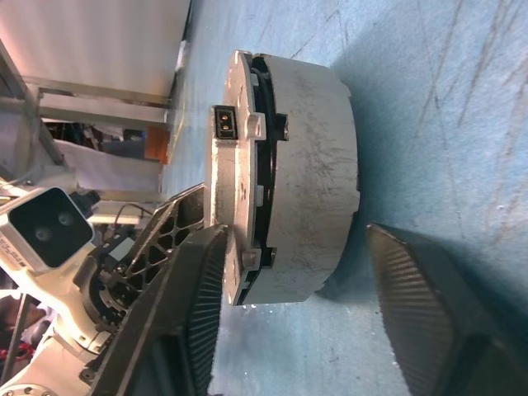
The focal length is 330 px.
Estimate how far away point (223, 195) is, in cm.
10.9
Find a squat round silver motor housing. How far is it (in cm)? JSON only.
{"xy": [281, 167], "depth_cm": 9.6}
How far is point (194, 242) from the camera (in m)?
0.084
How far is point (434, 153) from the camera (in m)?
0.087
